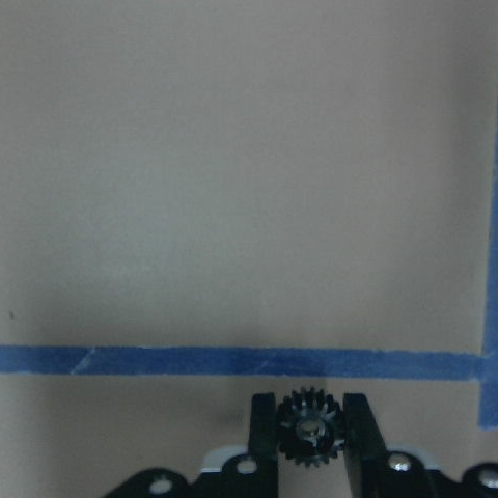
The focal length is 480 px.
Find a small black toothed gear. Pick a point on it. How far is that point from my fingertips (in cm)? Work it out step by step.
Where the fingertips would meet: at (308, 423), depth ≈ 16.0 cm
Small black toothed gear: at (308, 417), depth ≈ 14.4 cm
Ahead = object depth − fingertip depth = 14.4 − 16.0 = -1.6 cm
Right of the fingertips ≈ -0.1 cm
Down from the fingertips ≈ -0.8 cm
Distance = √(ahead² + right² + down²) = √((-1.6)² + (-0.1)² + (-0.8)²) = 1.8 cm
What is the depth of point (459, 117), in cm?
17.5
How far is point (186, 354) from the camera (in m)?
0.187
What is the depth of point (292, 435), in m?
0.130
